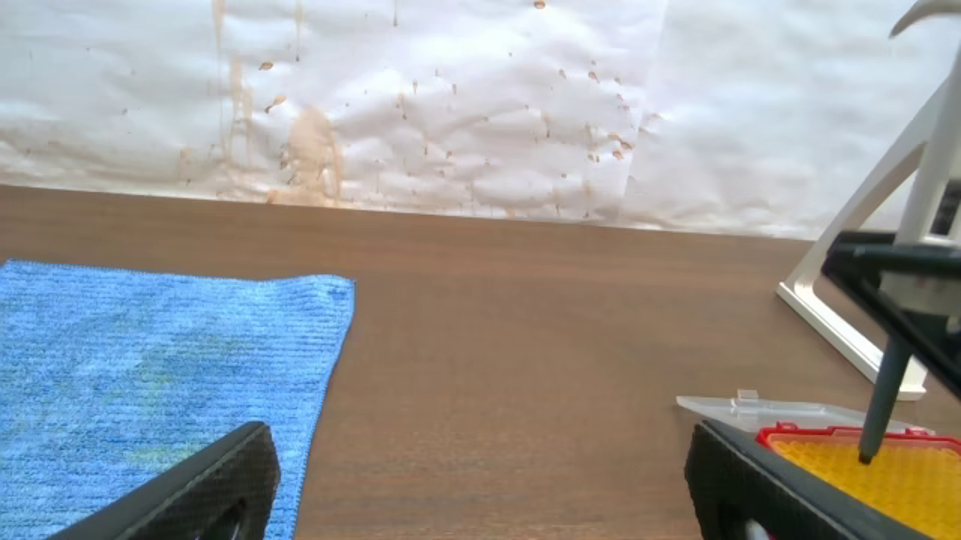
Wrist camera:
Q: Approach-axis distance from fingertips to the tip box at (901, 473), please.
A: 0.126 m.
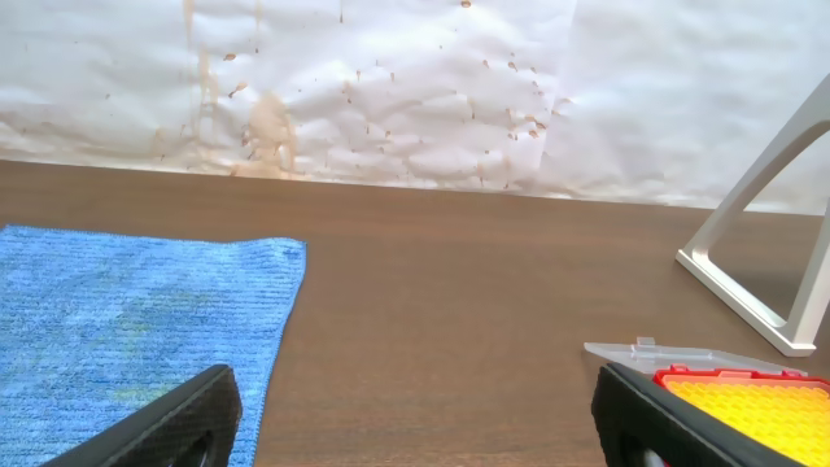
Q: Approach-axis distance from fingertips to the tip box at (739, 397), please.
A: 0.130 m.
